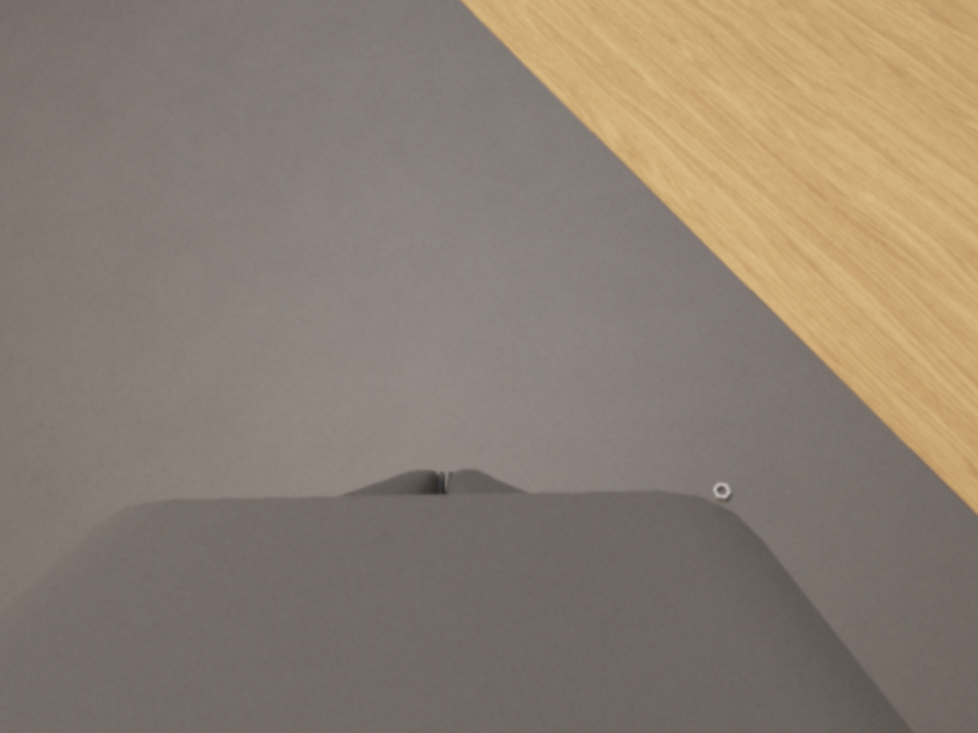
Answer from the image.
### How far laterally do the gripper fingers have to travel to be aligned with the nut?
Right 16.2 centimeters

### What side-to-side motion aligns the claw with the spot at pixel (480, 353)?
Right 0.3 centimeters

### What's the distance between the gripper's fingertips and the spot at pixel (472, 295)?
About 40.4 centimeters

### In the wrist camera image, what side-to-side and up-down translation aligns the tool tip with the spot at pixel (821, 518)?
Right 22.1 centimeters; down 14.1 centimeters

### Robot self-check: advance 64 centimeters in gripper direction; still short of the nut? Return a boolean.
False

